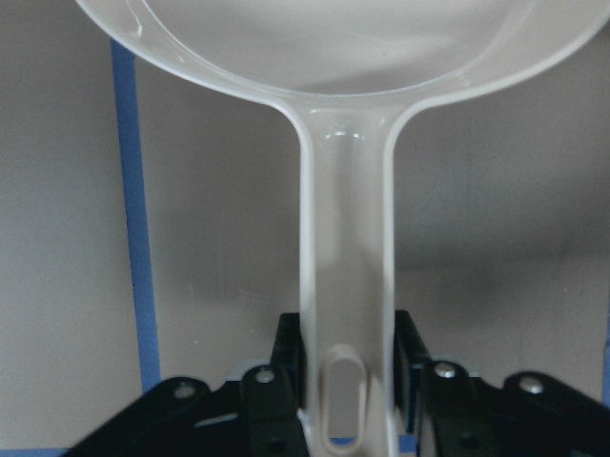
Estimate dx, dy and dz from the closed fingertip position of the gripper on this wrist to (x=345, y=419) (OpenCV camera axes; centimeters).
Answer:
(0.1, 3.5, 1.0)

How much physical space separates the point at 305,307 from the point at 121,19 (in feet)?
0.396

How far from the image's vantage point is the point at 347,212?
0.510 feet

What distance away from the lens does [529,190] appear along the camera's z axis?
0.216m

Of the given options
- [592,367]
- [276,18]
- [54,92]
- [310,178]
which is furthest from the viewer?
[592,367]

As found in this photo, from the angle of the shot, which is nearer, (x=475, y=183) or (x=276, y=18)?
(x=276, y=18)

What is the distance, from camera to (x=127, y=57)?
0.673ft

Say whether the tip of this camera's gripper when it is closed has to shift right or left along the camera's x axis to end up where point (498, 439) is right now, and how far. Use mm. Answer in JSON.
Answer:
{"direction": "right", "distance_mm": 22}

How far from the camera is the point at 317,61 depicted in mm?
191

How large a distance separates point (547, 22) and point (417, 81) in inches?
2.04

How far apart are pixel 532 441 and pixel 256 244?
146 millimetres

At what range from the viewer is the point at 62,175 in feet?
0.694

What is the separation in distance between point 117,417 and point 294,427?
0.040 metres

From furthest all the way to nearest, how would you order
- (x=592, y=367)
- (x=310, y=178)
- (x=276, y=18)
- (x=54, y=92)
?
(x=592, y=367)
(x=54, y=92)
(x=276, y=18)
(x=310, y=178)

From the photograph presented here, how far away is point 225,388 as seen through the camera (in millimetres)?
106

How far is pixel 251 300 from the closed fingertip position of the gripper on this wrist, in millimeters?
75

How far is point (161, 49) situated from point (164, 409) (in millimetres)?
129

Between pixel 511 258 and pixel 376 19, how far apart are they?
130 mm

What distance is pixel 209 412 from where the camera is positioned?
104mm

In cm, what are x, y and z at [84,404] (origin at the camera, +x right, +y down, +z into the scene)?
(-11.7, 9.1, 22.7)

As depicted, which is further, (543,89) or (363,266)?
(543,89)

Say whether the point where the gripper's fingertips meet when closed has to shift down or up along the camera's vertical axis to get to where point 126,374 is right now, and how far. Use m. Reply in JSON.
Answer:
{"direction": "down", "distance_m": 0.036}

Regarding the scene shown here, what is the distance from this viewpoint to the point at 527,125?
21.2 cm

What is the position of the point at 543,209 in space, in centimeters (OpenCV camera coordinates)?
(11.3, -0.8, 21.7)

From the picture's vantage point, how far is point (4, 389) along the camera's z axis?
225 millimetres

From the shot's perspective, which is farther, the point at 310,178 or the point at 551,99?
the point at 551,99

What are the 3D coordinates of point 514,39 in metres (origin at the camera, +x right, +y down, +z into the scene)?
(0.081, -0.076, 0.179)
